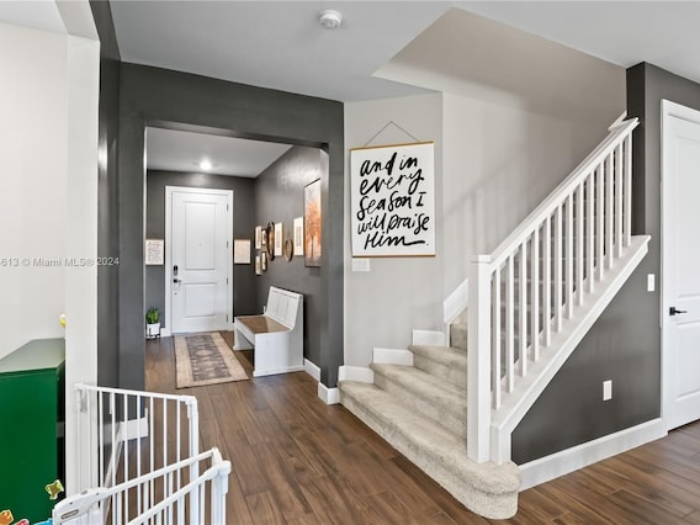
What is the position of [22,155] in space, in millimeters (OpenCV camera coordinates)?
(-2043, -666, 2468)

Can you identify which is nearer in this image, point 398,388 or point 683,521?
point 683,521

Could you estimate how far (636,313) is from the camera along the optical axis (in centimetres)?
265

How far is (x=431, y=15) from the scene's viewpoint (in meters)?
2.21

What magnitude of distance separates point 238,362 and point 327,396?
1712mm

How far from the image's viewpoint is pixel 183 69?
2.86m

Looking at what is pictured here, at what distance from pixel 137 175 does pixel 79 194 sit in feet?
3.58

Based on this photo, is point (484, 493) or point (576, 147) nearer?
point (484, 493)

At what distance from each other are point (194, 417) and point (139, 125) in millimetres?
2209

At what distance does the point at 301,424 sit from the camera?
3.02m

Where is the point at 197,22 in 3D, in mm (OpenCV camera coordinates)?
(-886, -1396, 2286)

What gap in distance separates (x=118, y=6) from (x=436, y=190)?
2.44 m

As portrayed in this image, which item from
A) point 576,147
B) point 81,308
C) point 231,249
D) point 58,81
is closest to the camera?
point 81,308

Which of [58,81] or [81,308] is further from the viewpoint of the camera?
[58,81]

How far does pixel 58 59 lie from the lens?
2540 millimetres

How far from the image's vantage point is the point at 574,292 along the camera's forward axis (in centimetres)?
258

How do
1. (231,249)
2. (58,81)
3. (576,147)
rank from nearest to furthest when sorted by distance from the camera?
(58,81)
(576,147)
(231,249)

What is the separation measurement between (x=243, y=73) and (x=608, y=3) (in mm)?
2340

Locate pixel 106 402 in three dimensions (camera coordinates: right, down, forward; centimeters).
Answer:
(-137, 79, 221)

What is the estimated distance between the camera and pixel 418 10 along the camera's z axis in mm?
2158

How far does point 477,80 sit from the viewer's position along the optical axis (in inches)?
137

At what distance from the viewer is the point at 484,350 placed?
2030 mm

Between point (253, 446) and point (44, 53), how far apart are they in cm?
290
